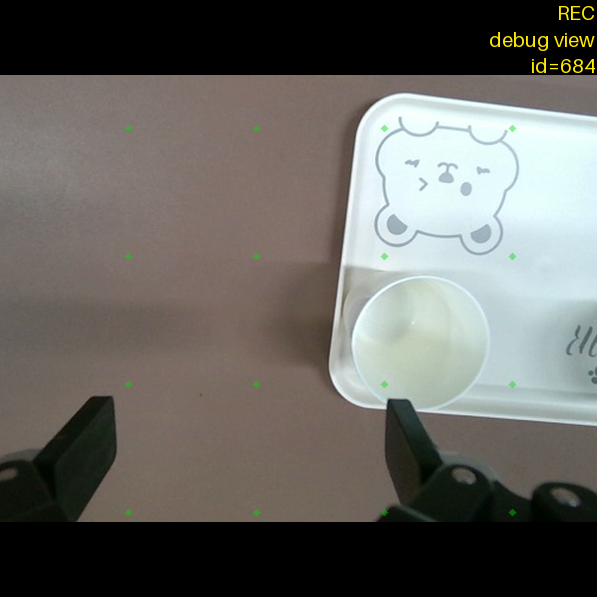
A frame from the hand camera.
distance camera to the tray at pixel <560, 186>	32.7 centimeters
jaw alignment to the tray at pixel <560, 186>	Right: 21.2 centimeters, up: 9.2 centimeters
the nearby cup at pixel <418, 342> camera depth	32.6 centimeters
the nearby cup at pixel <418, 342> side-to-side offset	Right: 10.9 centimeters
